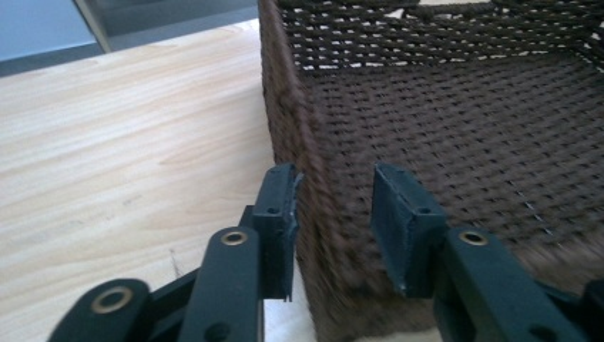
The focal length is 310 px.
Q: Distance of the surface at [353, 284] from the lens?
A: 93 millimetres
Q: Distance of the surface at [235, 97] from the lens?
A: 312 millimetres
Q: Distance of the surface at [121, 238] from the lens?
A: 222 millimetres
Q: Distance of the surface at [331, 150] from the lens?
A: 260 millimetres
Q: Distance of the surface at [34, 14] from the lens?
A: 1146 millimetres
Q: Distance of the surface at [201, 257] from the lens?
A: 216 millimetres
Q: What's the z-distance of the surface at [345, 185] from the camera?
A: 240 millimetres
